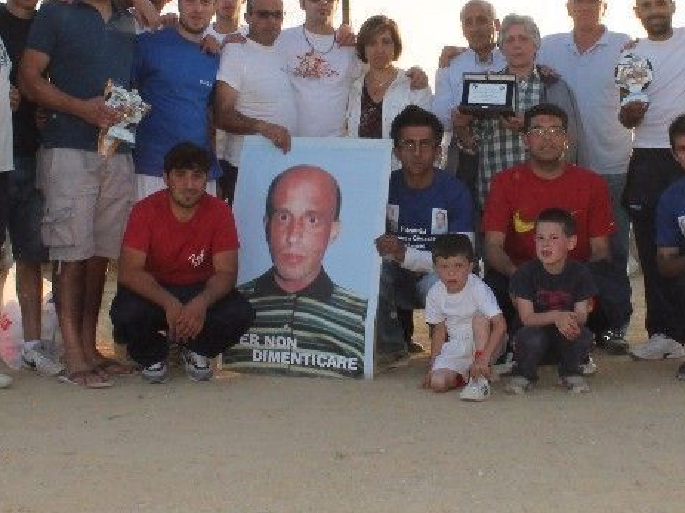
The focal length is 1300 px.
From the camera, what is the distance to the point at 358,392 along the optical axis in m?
5.33

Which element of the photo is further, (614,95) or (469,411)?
(614,95)

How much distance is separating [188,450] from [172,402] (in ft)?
2.60

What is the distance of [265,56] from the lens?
6056 mm

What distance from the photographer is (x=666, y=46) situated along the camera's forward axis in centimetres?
597

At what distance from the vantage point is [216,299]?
5.50 m

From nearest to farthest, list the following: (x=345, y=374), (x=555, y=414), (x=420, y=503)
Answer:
1. (x=420, y=503)
2. (x=555, y=414)
3. (x=345, y=374)

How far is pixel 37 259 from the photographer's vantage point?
5668mm

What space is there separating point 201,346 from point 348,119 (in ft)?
4.62

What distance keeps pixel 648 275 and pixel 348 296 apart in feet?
4.89

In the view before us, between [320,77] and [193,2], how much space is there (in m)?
0.75

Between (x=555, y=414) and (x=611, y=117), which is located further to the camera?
(x=611, y=117)

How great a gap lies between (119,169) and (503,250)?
172cm

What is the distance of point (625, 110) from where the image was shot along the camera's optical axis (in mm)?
5823

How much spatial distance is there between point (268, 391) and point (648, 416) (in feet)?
5.07

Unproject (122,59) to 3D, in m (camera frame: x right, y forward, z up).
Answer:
(-0.95, 5.57, 0.85)

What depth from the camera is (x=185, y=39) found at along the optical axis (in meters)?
5.80

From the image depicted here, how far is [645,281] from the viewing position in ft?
20.5

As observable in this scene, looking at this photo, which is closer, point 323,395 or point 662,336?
point 323,395

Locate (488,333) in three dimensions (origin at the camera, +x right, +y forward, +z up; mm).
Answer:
(605, 5367, -316)

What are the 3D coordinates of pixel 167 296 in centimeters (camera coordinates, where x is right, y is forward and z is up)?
(-72, 543, -16)

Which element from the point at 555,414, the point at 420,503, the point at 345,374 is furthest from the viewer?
the point at 345,374

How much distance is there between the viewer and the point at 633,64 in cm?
579
